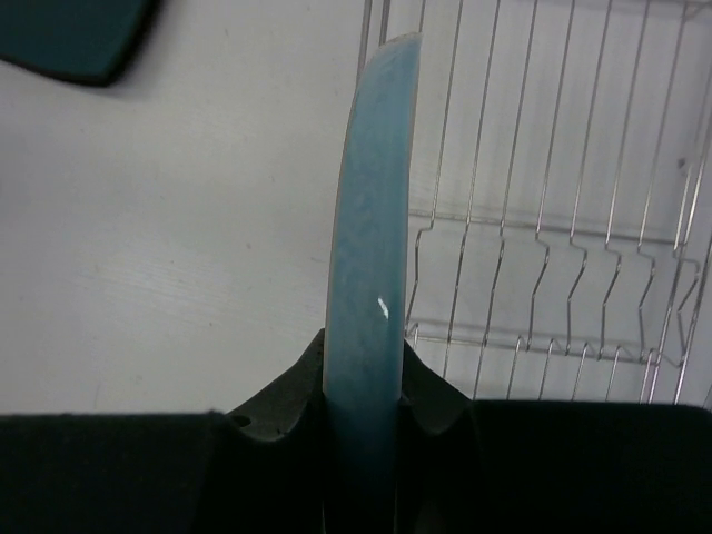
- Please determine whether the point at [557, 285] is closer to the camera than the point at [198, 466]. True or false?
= False.
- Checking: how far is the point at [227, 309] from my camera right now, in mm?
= 406
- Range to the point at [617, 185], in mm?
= 383
